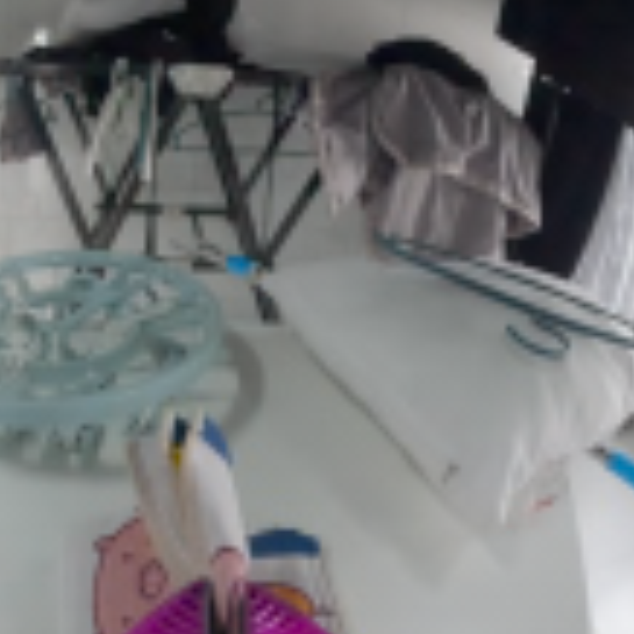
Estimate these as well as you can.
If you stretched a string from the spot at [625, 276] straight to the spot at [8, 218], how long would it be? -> 2.10 m.
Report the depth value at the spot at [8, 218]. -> 1.44 m.
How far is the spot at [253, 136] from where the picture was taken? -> 1.36 m.
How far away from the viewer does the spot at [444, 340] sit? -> 0.43 m.
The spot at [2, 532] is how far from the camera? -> 0.28 m.
